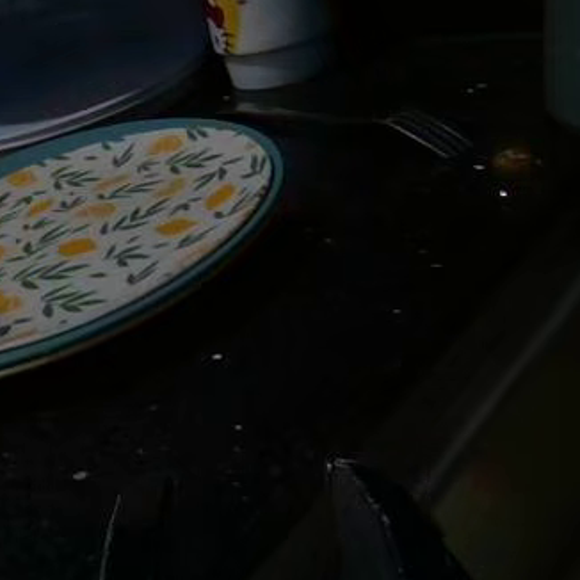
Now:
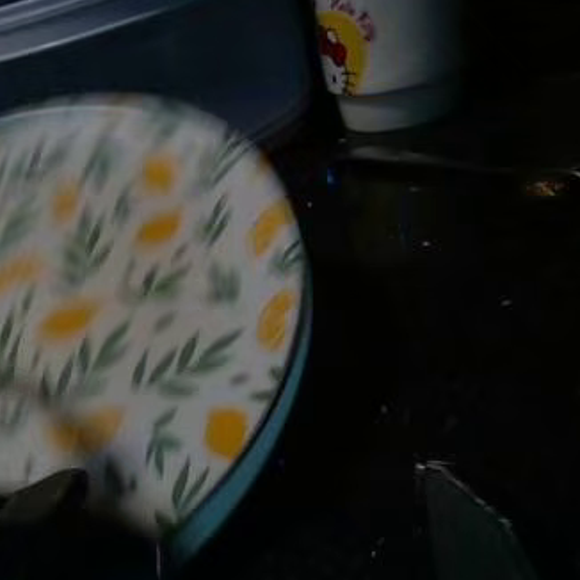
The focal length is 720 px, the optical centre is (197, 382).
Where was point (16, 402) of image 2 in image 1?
moved
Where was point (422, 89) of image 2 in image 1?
[292, 50]
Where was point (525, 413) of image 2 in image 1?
[290, 313]
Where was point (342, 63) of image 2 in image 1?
[221, 25]
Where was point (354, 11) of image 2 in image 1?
out of view
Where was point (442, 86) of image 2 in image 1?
[311, 47]
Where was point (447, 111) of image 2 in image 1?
[318, 70]
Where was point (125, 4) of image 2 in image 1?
out of view
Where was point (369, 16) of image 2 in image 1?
out of view
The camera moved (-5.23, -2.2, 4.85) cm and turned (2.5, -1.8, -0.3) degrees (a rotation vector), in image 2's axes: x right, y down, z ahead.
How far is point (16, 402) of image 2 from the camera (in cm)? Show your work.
Same point in image 1: it moved, so can't triangulate
Depth by eye ~ 22.0 cm
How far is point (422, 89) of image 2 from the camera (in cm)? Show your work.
Same point in image 1: (292, 50)
Lens distortion: small
Without the rotation = (292, 50) rotated by (-2.5, 1.8, 0.3) degrees = (315, 86)
Shift in x = 315 - 422 = -107 px
Pixels from centre = 315 - 197 = 118 px
Depth = (focal length * move right - pixels from centre * move ahead) / shift = (720 * (-5.23) - 118 * 4.85) / (-107) = (-3765.6 - 572.3) / (-107) = -4337.9 / (-107) = 40.5 cm
